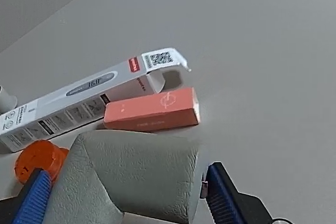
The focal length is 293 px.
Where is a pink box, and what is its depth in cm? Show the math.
Position in the image: (151, 115)
Edges: (103, 119), (198, 105)
Size in the image = sqrt((198 - 103)^2 + (119 - 105)^2) = 96 px
Actual size ≈ 6.7 cm
Depth = focal length * actual size / size in the image = 293 * 6.7 / 96 = 20.4 cm
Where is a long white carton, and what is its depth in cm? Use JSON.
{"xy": [89, 101], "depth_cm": 22.3}
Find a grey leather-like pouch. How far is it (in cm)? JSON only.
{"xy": [127, 187], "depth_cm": 10.4}
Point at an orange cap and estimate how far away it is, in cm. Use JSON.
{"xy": [39, 158], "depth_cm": 18.4}
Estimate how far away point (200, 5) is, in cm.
29.8
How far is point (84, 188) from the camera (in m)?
0.107
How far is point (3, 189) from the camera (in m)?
0.222
